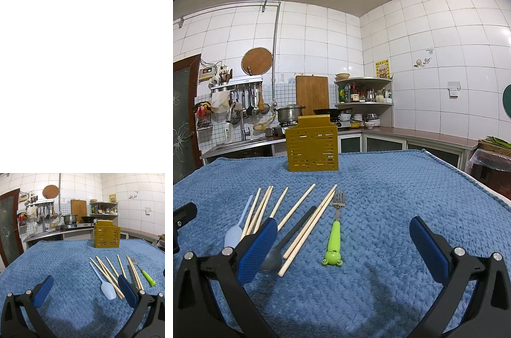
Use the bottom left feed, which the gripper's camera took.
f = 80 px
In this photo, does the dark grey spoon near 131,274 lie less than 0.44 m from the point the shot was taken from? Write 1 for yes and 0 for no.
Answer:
1
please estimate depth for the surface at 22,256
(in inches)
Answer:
14.1 in
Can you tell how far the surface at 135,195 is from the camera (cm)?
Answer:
106.9 cm
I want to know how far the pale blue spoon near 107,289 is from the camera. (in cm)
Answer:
17.3 cm
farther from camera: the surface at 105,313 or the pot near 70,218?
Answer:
The pot near 70,218
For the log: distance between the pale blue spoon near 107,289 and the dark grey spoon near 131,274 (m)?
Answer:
0.114 m
